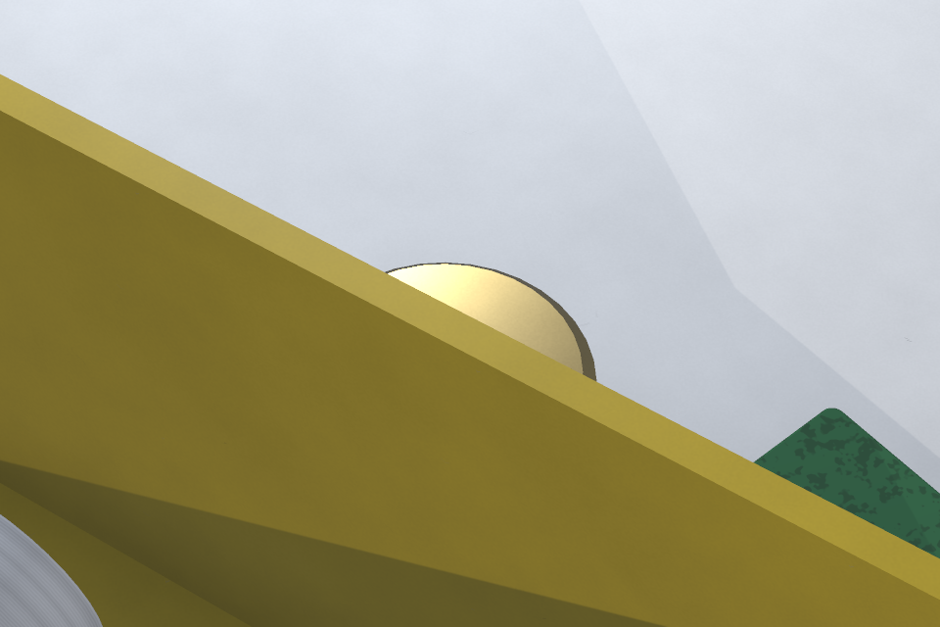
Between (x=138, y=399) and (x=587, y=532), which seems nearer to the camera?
(x=587, y=532)

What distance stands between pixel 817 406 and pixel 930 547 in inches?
3.33

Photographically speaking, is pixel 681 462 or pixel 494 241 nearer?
pixel 681 462

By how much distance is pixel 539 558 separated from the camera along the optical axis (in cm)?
74.9

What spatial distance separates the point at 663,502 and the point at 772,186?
0.922 feet

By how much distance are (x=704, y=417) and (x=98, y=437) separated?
0.596 feet

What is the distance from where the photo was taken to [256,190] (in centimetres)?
96.3

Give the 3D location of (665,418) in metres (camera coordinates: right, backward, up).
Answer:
(0.043, -0.696, -0.023)

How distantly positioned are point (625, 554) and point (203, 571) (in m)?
0.168

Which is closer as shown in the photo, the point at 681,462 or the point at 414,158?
the point at 681,462

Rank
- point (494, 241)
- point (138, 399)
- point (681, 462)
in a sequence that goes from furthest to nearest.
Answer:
1. point (494, 241)
2. point (138, 399)
3. point (681, 462)

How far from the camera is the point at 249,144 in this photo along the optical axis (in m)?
0.975

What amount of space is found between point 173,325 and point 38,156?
5.4 cm

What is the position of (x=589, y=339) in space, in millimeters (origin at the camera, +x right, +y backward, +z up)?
(35, -928, -8)

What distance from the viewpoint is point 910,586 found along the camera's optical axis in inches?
26.35

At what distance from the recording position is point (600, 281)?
94.2cm

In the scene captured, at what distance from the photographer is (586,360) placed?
880 mm

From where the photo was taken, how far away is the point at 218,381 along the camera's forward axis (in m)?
0.779

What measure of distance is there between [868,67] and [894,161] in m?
0.040

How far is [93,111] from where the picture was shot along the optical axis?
0.983 metres

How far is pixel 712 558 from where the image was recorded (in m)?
0.706

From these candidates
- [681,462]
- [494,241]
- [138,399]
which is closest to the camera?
[681,462]

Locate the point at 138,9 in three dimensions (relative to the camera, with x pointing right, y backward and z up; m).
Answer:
(-0.106, -1.011, 0.097)
